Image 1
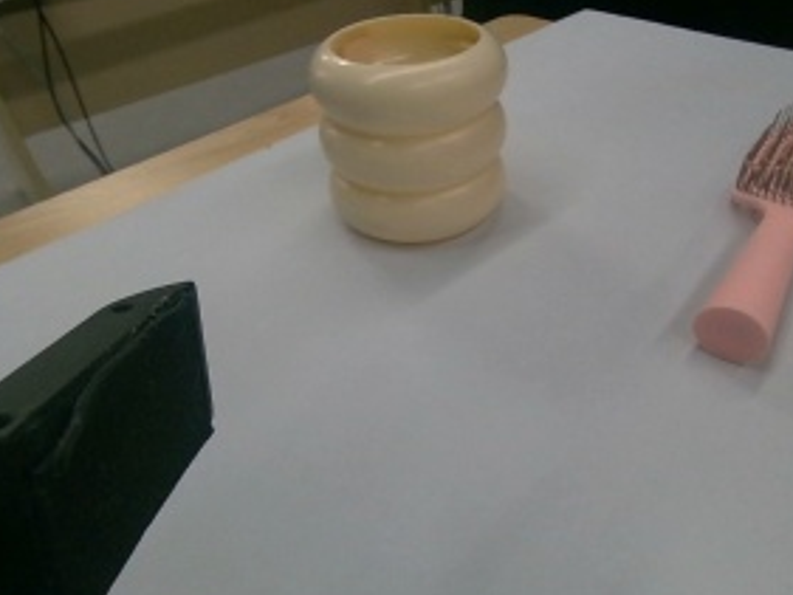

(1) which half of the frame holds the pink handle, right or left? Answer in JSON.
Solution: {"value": "right"}
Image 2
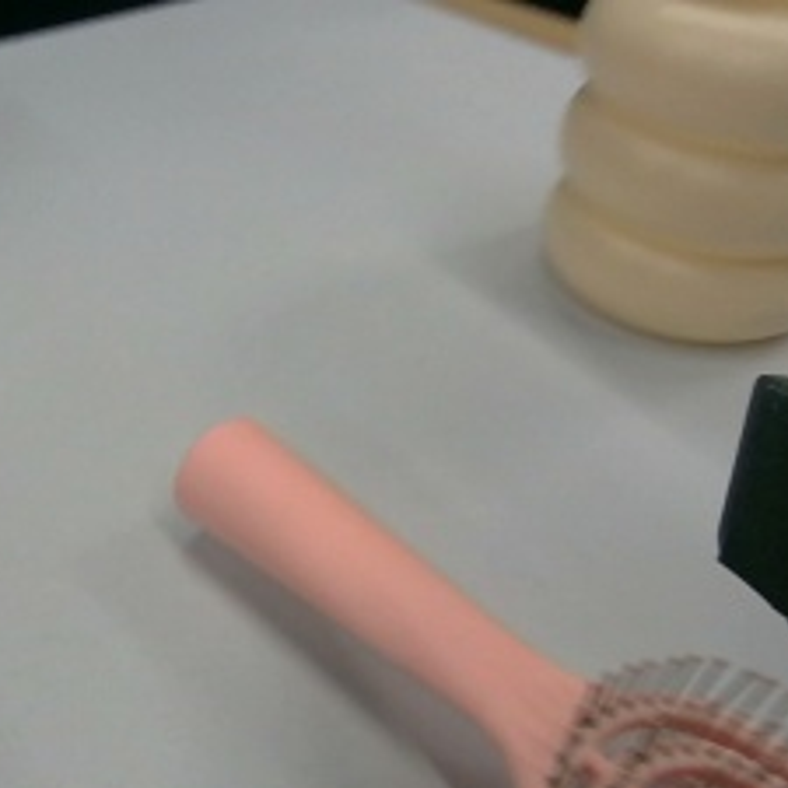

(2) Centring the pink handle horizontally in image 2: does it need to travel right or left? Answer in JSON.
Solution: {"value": "right"}
